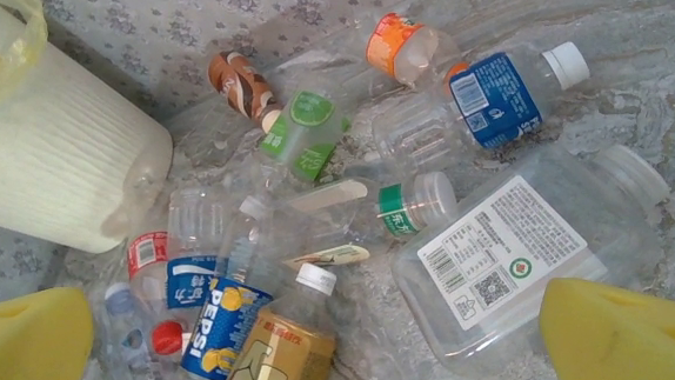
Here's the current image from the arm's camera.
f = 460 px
If the Pepsi bottle at <209, 321> stays put and the QR-code label at <509, 255> is nudged sideways toward it, is the QR-code label at <509, 255> nudged right or left?
Left
If you scatter-plot the objects' pixel coordinates on matplotlib's default y-up axes without inverting them, which of the QR-code label at <509, 255> or the Pepsi bottle at <209, 321> is plotted higher?
The Pepsi bottle
If the QR-code label at <509, 255> were pushed sideways toward the image's nearest edge, would it go right or left?
Right
If I poke the Pepsi bottle at <209, 321> on its left side, will it slide toward the centre of the photo?
Yes
